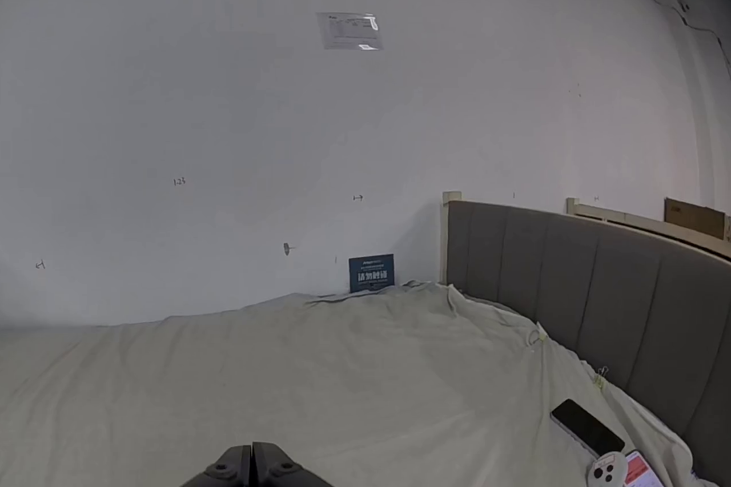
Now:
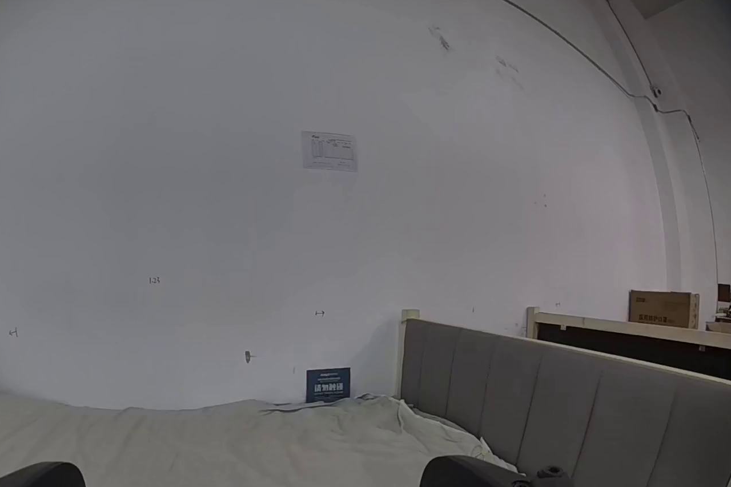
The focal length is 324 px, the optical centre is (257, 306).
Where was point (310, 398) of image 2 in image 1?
[355, 288]
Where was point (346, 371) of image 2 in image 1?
[390, 258]
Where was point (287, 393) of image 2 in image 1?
[330, 284]
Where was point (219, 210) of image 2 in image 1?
[239, 100]
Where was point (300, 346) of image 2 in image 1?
[339, 233]
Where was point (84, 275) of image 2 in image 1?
[104, 189]
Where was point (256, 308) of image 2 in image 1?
[290, 197]
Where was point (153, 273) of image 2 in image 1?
[177, 174]
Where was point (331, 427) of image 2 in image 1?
[382, 314]
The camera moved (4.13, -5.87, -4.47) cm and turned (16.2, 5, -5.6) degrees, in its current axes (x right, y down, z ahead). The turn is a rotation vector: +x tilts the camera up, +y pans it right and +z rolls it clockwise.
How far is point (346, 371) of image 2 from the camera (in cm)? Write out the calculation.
Match in image 1: (390, 258)
Lens distortion: too large to triangulate
Estimated depth ≈ 123.2 cm
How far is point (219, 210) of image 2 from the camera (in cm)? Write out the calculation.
Match in image 1: (239, 100)
Lens distortion: too large to triangulate
Estimated depth ≈ 115.7 cm
